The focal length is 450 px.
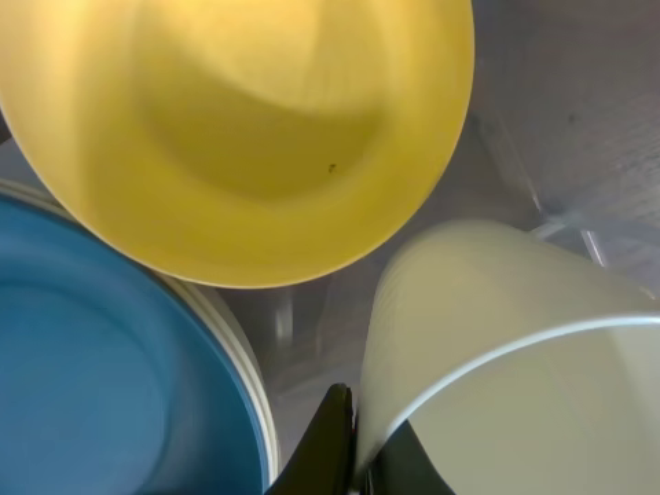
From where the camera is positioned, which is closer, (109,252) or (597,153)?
(109,252)

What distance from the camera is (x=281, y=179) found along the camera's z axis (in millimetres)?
170

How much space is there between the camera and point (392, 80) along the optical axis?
158 mm

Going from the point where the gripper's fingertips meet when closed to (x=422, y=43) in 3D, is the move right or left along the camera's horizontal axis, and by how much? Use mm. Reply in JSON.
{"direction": "right", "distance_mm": 23}

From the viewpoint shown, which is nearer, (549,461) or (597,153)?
(549,461)

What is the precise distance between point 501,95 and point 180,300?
14.4 cm

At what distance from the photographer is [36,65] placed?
0.420 ft

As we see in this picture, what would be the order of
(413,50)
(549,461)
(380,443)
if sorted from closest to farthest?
(380,443) < (549,461) < (413,50)

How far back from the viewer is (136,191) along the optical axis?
0.148m

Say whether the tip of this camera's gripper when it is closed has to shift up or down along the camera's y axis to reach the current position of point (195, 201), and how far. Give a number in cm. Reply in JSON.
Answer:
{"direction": "up", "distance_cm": 5.0}

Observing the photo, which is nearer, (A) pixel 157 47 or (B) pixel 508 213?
(A) pixel 157 47

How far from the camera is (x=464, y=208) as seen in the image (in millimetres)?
191

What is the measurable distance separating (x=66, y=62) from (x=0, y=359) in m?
0.124

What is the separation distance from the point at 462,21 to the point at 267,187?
0.087 meters

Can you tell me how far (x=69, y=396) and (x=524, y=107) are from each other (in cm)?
22.3

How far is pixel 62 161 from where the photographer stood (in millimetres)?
131

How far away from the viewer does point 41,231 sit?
0.151 m

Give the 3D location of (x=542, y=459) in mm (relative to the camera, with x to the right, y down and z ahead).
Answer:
(61, 61, 124)

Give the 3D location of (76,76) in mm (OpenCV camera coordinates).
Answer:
(-76, -51, 139)

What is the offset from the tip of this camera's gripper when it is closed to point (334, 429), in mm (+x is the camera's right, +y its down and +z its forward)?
(-6, -5, -23)

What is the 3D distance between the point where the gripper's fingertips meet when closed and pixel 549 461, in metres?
0.069

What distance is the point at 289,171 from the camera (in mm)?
170

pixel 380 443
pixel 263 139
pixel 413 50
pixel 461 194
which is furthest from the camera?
pixel 461 194

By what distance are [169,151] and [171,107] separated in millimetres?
16

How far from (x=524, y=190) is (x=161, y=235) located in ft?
0.478

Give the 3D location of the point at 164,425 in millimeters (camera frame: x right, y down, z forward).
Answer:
(-70, 76, 195)

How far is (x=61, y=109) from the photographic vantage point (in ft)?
0.441
